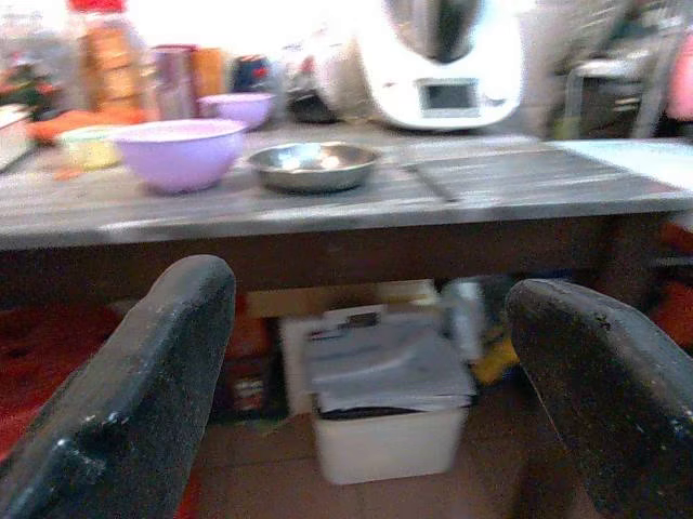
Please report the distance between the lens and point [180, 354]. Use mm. roughly 69 millimetres
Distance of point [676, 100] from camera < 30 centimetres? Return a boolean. false
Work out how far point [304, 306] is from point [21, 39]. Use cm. roughly 76.3 centimetres
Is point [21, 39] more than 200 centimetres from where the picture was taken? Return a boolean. false
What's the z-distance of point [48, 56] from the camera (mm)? roughly 852 millimetres
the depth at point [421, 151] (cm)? roughly 66.7 centimetres
